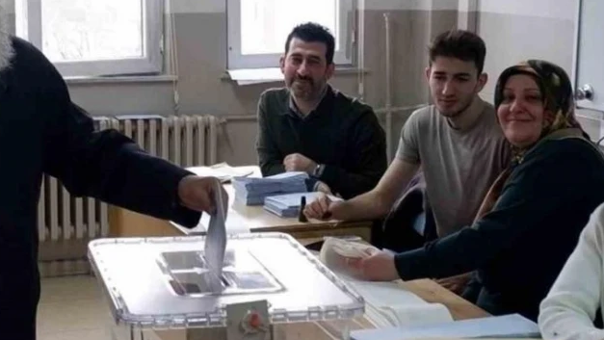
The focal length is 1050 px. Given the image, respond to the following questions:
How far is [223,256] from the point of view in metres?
1.57

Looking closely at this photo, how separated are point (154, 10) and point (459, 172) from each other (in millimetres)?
2442

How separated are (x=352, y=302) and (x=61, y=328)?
3056 mm

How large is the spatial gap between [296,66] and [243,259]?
2207 millimetres

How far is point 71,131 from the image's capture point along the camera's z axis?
1881 millimetres

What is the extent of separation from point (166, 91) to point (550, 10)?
186 centimetres

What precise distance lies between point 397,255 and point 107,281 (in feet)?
3.31

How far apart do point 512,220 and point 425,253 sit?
21 cm

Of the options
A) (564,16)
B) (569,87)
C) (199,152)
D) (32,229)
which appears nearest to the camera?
(32,229)

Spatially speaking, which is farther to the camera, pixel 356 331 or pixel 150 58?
pixel 150 58

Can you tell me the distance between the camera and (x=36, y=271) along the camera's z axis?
1795mm

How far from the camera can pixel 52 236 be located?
16.3ft

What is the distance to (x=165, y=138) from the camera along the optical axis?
497 cm

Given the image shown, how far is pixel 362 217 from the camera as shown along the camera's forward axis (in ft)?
10.4

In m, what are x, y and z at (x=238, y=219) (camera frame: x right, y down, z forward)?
(-0.19, 0.15, 3.10)

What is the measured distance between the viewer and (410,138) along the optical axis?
10.6 feet

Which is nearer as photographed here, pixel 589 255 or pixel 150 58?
pixel 589 255

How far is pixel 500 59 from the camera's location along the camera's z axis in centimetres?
481

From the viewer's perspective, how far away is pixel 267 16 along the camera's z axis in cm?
530

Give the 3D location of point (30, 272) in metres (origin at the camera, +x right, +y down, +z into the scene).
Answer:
(-0.46, 0.17, 1.77)

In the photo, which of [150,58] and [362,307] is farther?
[150,58]

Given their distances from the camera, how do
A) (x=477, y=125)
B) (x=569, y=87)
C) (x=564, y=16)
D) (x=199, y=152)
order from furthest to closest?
(x=199, y=152)
(x=564, y=16)
(x=477, y=125)
(x=569, y=87)

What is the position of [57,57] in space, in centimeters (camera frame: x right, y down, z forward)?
(-117, -54, 496)
